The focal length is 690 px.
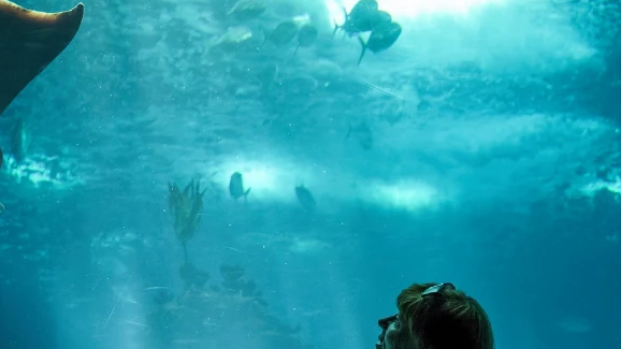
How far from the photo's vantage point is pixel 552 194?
19.9 metres

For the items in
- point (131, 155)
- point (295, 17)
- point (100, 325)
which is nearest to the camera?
point (295, 17)

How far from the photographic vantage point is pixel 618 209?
784 inches

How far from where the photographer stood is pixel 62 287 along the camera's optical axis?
2006cm

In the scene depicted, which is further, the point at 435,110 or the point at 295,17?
the point at 435,110

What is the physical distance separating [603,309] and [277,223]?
12.0m

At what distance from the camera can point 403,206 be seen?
20.3 metres

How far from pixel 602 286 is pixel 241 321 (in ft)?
38.7

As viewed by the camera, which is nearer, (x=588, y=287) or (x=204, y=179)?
(x=204, y=179)

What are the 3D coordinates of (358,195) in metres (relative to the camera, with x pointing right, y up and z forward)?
(1.28, -0.60, 19.41)

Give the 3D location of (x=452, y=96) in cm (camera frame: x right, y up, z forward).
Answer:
(306, 171, 1554)

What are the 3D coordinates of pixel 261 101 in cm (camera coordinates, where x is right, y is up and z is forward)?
(-104, 151, 1432)

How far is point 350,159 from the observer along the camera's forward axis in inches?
691

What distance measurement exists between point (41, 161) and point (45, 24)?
433 inches

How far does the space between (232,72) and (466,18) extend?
4372 millimetres

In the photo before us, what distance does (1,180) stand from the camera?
14678 mm

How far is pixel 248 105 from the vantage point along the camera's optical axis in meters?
14.4

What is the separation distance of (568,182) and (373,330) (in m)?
11.2

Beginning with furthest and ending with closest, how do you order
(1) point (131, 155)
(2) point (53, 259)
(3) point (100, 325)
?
(3) point (100, 325) > (2) point (53, 259) > (1) point (131, 155)

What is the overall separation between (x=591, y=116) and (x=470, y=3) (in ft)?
17.7

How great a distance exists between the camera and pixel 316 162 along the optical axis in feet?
57.1

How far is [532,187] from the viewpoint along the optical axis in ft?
64.5

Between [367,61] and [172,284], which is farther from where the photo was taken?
[172,284]
